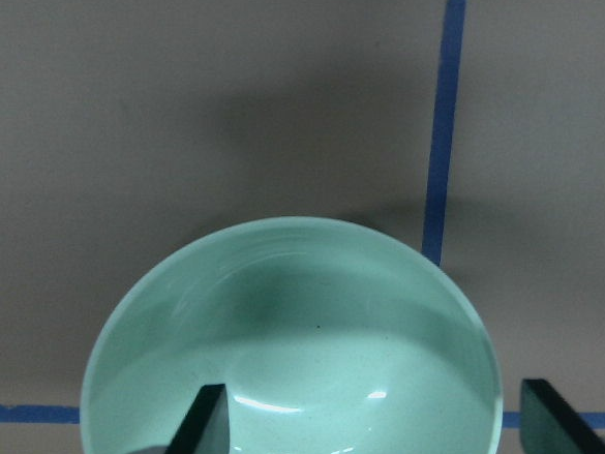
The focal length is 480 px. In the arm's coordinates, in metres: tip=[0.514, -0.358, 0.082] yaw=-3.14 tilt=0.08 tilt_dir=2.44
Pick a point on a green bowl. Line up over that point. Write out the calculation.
Green bowl: at (350, 353)
Going straight down, the gripper lands at: (353, 321)
Error right in the image ≈ -0.001 m
Error up in the image ≈ -0.016 m
Image right, in the arm's axes = (cos(yaw), sin(yaw)) = (cos(-3.14), sin(-3.14)) = (-1.000, -0.002)
Image up, in the arm's axes = (-sin(yaw), cos(yaw)) = (0.002, -1.000)
Move = error right · image right + error up · image up = -0.001 · (-1.000, -0.002) + (-0.016) · (0.002, -1.000) = (0.001, 0.016) m
Goal = tip + move = (0.514, -0.358) + (0.001, 0.016) = (0.515, -0.342) m
Length of the move = √(0.001² + 0.016²) = 0.016 m
Lined up already (within 0.02 m)? 0.016 < 0.02, so yes
